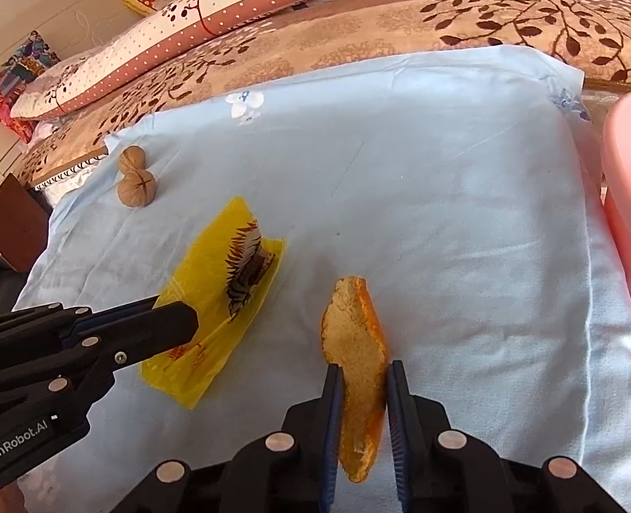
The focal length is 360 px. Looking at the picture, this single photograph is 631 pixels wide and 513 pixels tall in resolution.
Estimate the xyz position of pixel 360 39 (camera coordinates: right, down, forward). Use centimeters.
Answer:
(4.2, -25.0, 35.6)

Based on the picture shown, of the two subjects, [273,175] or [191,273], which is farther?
[273,175]

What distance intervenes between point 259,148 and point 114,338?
201 mm

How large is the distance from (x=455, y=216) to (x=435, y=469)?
0.13 m

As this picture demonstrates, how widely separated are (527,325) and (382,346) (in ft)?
0.19

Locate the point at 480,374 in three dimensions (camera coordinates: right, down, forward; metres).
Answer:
(0.061, 0.044, 0.118)

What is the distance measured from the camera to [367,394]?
4.46 inches

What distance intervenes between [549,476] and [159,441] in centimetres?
16.5

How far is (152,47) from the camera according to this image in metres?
0.64

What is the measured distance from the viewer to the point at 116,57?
68.2 centimetres

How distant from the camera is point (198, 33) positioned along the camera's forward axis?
0.59 metres

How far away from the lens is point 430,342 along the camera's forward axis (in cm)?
13.4

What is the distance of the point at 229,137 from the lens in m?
0.31

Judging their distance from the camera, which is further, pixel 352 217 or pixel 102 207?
pixel 102 207

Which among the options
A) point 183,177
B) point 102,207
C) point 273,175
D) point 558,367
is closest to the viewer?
point 558,367

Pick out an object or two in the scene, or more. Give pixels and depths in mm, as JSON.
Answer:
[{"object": "orange peel", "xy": [355, 337], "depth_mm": 126}]

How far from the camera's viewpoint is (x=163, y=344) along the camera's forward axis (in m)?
0.14

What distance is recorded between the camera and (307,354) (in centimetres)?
15.1
